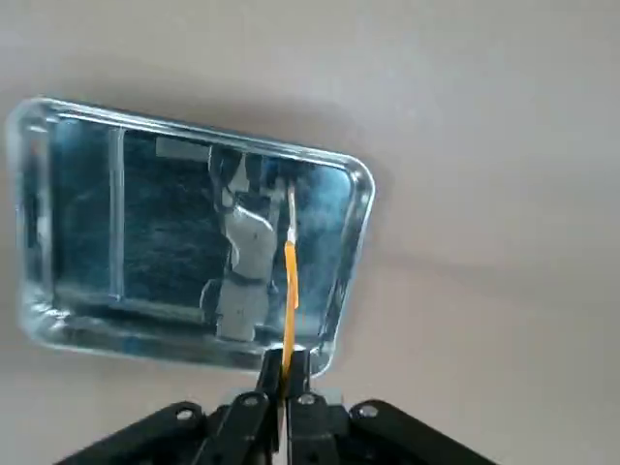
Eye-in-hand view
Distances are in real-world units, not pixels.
[INFO] point-to-point distance point (x=495, y=113)–point (x=37, y=15): 0.339 m
[INFO] point (x=37, y=15) or point (x=338, y=343) in front: Point (x=37, y=15)
[INFO] farther from camera (point (x=220, y=363) vs point (x=495, y=113)): Point (x=220, y=363)
[INFO] point (x=421, y=175) depth: 0.306 m
[INFO] lens-to-point (x=170, y=169) distance: 0.294 m
